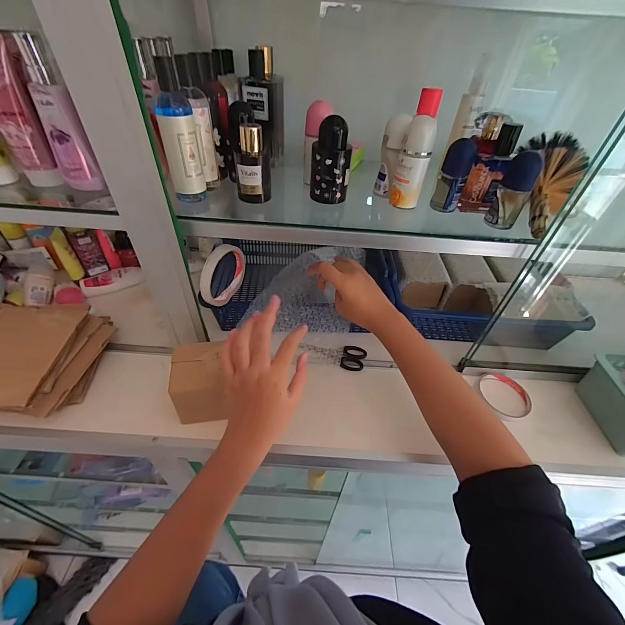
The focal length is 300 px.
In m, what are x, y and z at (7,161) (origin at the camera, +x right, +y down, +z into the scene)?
(-0.414, -0.205, 0.410)

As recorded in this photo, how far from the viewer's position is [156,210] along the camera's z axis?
33.7cm

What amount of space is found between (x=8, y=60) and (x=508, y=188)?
0.60 meters

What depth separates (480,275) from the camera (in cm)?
60.5

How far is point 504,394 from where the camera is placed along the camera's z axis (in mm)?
504

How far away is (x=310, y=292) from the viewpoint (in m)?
0.53

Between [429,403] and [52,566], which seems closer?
[429,403]

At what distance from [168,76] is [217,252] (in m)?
0.19

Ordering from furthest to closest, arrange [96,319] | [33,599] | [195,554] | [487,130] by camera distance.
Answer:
[33,599], [96,319], [487,130], [195,554]

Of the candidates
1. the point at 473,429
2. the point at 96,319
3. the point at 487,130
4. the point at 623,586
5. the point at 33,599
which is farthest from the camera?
the point at 623,586

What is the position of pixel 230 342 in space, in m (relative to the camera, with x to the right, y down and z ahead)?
(-0.094, 0.034, 0.346)

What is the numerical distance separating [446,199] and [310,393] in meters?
0.35

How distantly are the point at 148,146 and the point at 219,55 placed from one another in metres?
0.27

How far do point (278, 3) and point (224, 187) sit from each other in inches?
19.67

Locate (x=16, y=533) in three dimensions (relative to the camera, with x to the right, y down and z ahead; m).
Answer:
(-0.968, 0.724, 0.988)

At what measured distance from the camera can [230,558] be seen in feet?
3.34

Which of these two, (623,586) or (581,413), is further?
(623,586)

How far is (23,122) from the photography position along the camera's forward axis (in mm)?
377

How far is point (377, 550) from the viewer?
3.880ft

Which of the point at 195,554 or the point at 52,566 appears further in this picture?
the point at 52,566

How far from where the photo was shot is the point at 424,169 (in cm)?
39.7

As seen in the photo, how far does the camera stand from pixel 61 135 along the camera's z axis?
1.212ft

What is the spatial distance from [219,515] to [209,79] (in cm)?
54.8
